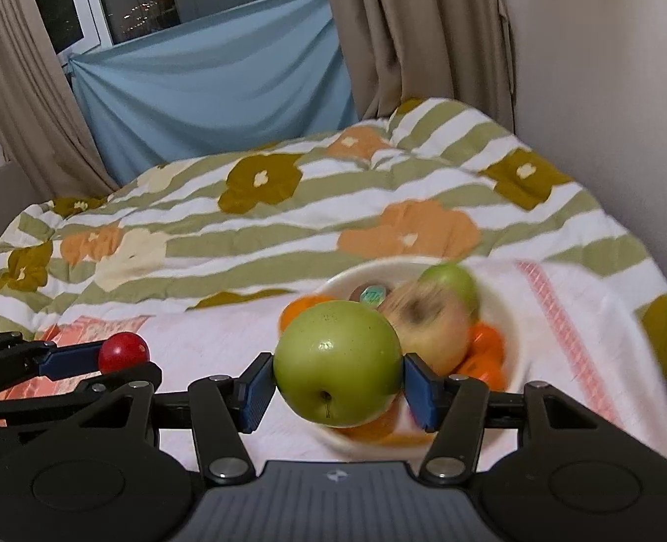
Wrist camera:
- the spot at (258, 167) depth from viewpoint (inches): 39.6
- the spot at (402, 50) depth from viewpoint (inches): 39.9
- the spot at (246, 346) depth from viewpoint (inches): 14.0
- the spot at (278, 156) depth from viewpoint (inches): 40.0
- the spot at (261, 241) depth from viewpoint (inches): 32.0
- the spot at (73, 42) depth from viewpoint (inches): 41.8
